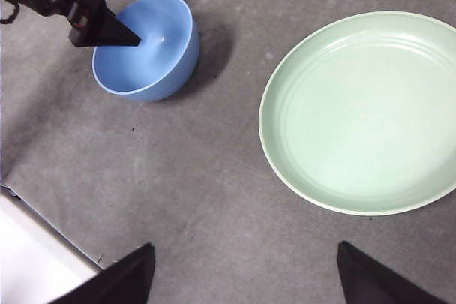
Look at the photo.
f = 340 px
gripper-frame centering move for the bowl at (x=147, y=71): left by 12.8 cm, up by 3.5 cm
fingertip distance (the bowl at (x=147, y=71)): 37.9 cm
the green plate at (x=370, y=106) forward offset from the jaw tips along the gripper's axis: 22.3 cm
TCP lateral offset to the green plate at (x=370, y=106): right by 11.9 cm
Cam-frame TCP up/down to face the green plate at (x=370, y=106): up
